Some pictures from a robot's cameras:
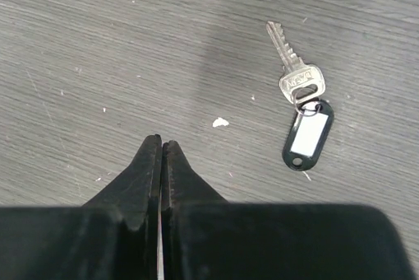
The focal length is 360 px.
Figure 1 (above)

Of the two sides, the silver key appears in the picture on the right.
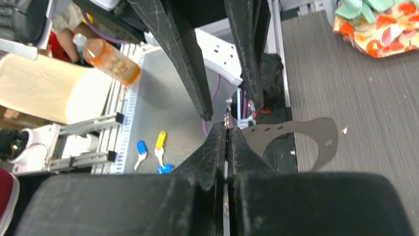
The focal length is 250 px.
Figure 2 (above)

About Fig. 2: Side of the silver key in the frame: left.
